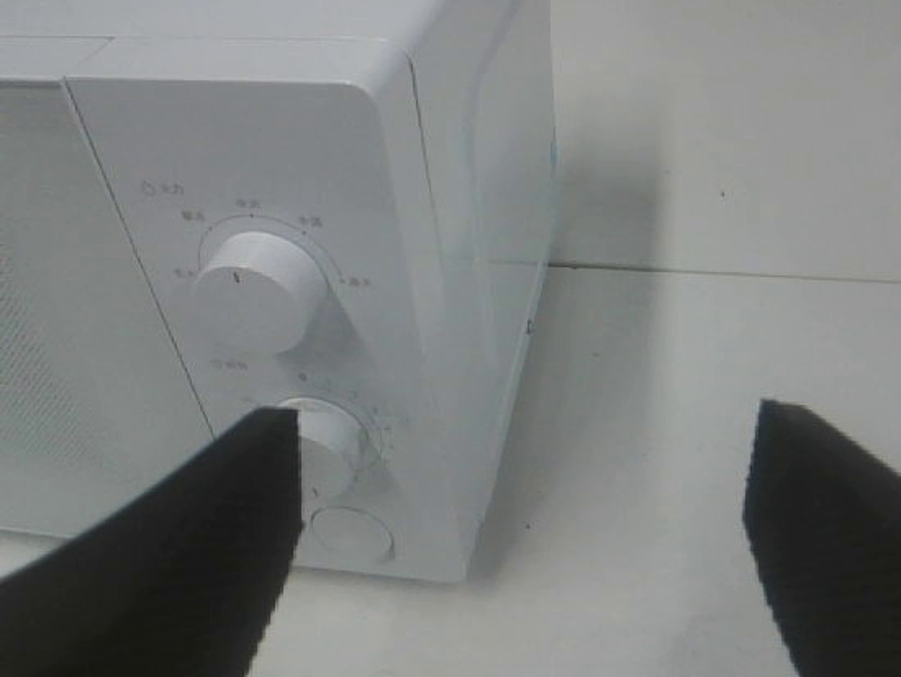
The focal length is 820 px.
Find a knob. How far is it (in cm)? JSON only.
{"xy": [259, 292], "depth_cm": 24.7}
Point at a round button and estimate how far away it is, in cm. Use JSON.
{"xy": [348, 530], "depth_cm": 34.2}
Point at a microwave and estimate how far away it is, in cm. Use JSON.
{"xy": [279, 99], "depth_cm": 22.8}
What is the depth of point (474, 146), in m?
0.342
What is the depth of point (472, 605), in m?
0.369
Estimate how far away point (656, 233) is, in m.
0.593
